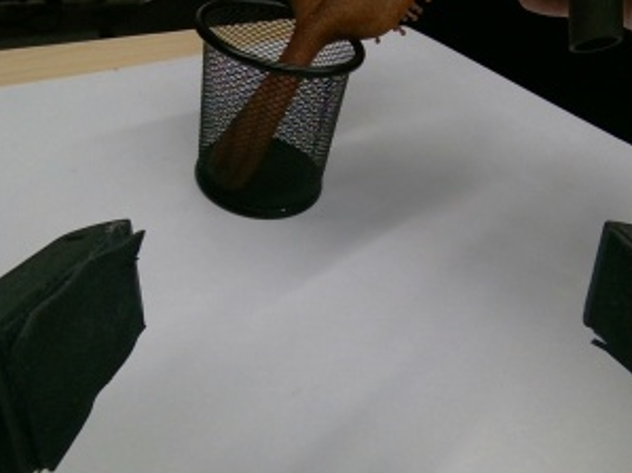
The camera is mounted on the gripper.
1. Could you check which is nearer to the camera, the brush handle near <250, 131> or point <149, 129>?
the brush handle near <250, 131>
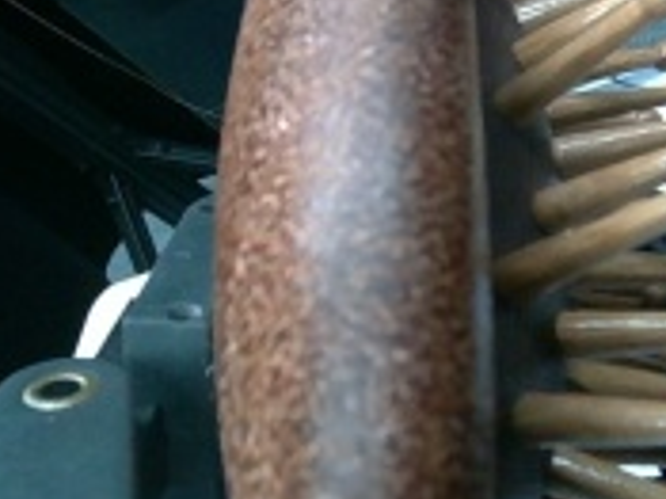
2. Could you check which is nearer to the camera, point <135, 199> or the brown wooden bristle hairbrush near <363, 238>?
the brown wooden bristle hairbrush near <363, 238>
